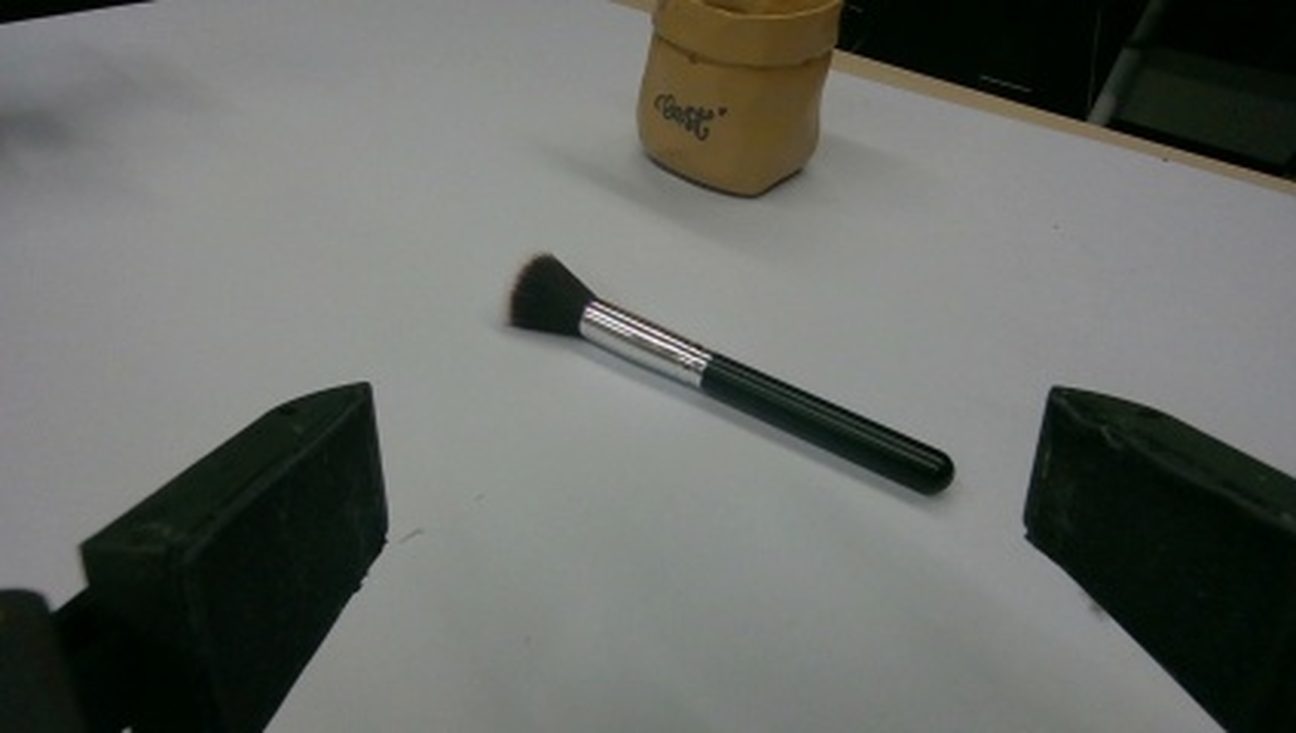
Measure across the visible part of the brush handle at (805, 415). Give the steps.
Actual span: about 7.3 cm
Edge pixels: (704, 370), (950, 480)
Span in the image = sqrt((950 - 704)^2 + (480 - 370)^2) = 269 px
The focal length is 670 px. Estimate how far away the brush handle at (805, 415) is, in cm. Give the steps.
Distance from the camera = focal length * actual span / span in the image = 670 * 7.3 / 269 = 18.2 cm
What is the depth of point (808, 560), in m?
0.167
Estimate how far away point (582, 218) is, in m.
0.285
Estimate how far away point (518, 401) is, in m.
0.205
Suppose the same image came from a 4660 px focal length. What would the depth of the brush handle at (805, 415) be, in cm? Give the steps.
Distance from the camera = focal length * actual span / span in the image = 4660 * 7.3 / 269 = 126.5 cm
